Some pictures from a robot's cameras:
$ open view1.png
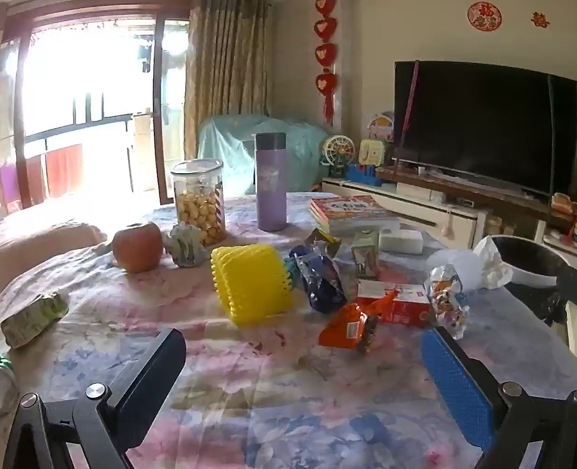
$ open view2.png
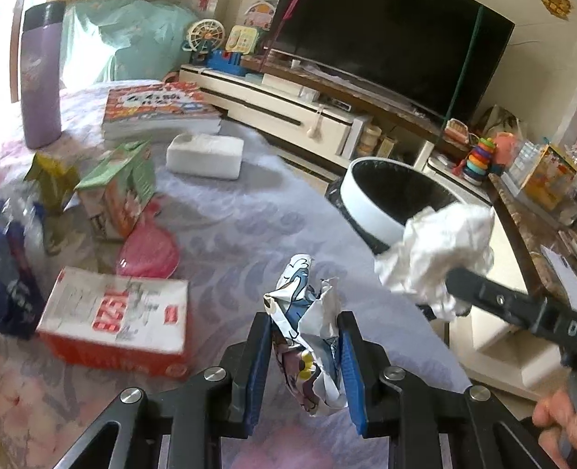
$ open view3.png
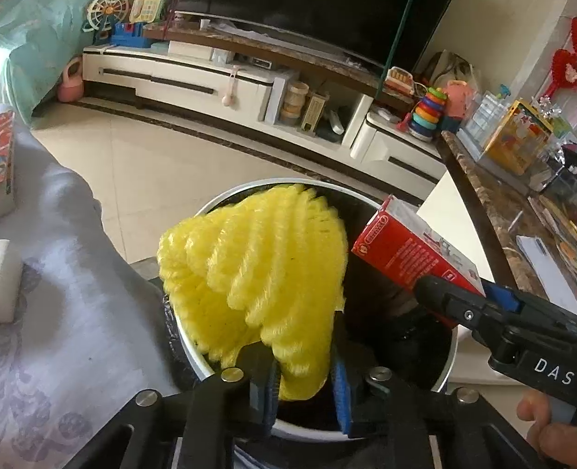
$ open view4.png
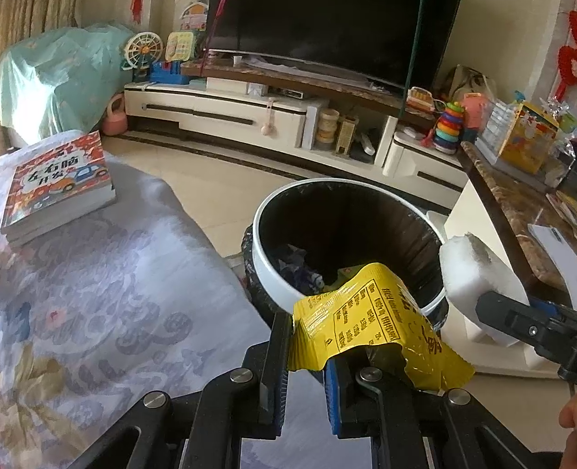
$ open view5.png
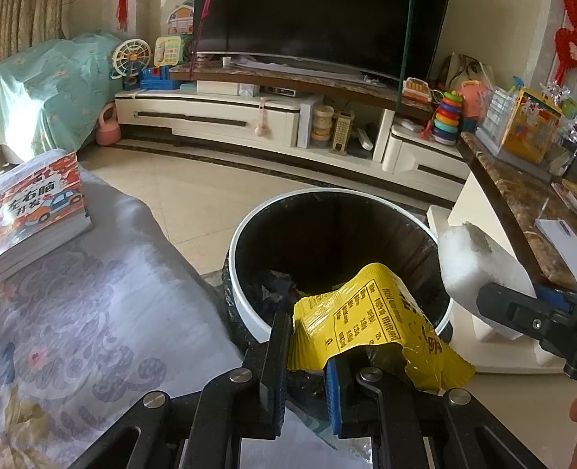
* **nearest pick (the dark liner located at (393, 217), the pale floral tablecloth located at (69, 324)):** the pale floral tablecloth
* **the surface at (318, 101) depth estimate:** 46 inches
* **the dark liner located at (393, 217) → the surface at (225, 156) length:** 46 inches
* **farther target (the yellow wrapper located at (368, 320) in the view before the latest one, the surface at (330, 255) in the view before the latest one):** the surface at (330, 255) in the view before the latest one
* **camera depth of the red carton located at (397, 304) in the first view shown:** 12 inches
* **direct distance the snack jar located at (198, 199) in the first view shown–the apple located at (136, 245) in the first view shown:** 5 inches
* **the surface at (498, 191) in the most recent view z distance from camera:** 20 inches
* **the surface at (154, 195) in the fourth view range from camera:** 12 inches
